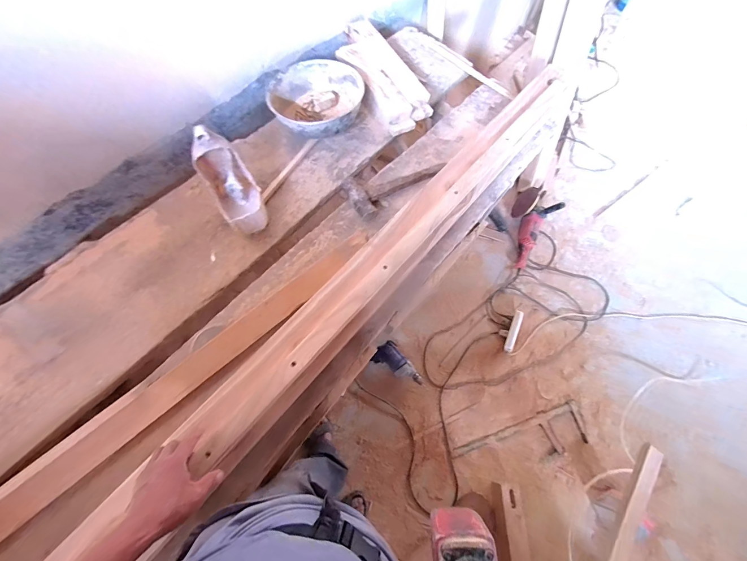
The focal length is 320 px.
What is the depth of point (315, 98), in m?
0.926
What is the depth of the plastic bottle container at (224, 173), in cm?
77.0
